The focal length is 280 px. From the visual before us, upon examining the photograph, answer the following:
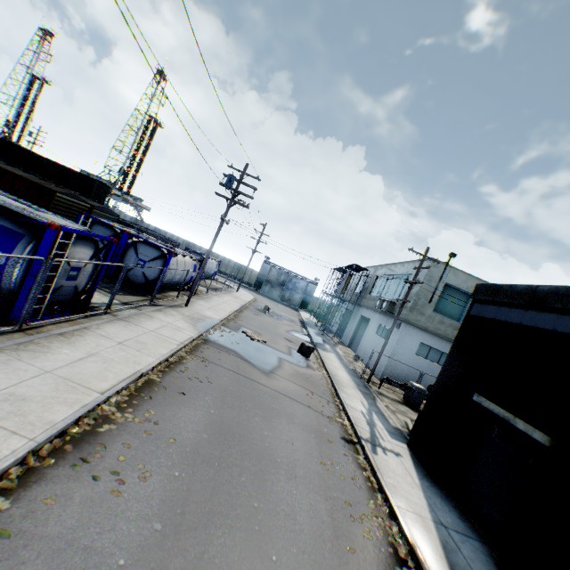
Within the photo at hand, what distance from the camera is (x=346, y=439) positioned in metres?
10.2

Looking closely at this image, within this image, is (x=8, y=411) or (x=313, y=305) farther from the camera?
(x=313, y=305)

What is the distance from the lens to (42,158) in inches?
1304

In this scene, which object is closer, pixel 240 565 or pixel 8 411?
pixel 240 565

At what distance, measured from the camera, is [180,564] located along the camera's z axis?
414 cm

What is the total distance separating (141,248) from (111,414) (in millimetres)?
12793

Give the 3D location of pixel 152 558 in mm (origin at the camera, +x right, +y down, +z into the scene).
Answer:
(-1882, 3896, 4055)

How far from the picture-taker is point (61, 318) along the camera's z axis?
9.09m

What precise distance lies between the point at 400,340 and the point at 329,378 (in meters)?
7.70

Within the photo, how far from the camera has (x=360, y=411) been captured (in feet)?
43.0

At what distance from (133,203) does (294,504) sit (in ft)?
237

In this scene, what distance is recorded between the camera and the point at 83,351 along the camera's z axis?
8125 millimetres

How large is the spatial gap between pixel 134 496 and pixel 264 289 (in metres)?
51.3

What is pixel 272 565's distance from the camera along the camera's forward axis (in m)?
4.68

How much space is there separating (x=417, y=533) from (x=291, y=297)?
4954 centimetres

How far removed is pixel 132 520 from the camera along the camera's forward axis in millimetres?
4441

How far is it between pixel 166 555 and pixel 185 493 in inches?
44.6

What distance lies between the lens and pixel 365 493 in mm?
7637

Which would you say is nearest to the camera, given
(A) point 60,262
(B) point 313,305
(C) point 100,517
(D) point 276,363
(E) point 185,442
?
(C) point 100,517

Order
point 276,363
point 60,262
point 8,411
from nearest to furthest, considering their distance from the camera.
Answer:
1. point 8,411
2. point 60,262
3. point 276,363

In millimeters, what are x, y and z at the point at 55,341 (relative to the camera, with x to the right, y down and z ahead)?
(-6444, 1589, 8008)

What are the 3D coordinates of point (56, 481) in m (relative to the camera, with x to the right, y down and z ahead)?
(-3.63, 3.12, 4.53)
